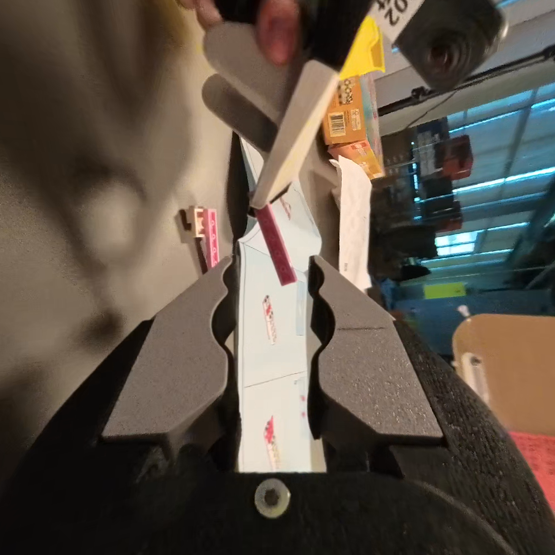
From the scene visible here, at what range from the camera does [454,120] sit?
378.5 centimetres

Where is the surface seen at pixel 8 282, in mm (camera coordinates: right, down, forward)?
(-87, 2, 98)

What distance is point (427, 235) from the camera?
3.610 m

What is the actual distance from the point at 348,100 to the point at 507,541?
48.8cm

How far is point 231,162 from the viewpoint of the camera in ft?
0.751

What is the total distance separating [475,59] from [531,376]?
0.400m

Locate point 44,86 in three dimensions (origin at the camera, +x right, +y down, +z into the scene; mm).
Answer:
(-88, -72, 116)

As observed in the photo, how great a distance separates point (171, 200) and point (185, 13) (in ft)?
0.434

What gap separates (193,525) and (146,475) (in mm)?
16

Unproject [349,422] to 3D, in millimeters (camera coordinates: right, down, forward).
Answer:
(16, 32, 66)

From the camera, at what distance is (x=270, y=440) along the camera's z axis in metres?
0.230

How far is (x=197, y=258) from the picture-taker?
0.595 ft

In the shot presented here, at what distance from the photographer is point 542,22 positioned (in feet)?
8.825

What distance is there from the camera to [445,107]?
3.178 m

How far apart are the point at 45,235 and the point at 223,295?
0.068 m

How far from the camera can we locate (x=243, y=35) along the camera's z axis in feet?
0.431

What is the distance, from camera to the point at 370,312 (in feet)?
0.321

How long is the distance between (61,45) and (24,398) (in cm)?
13.5
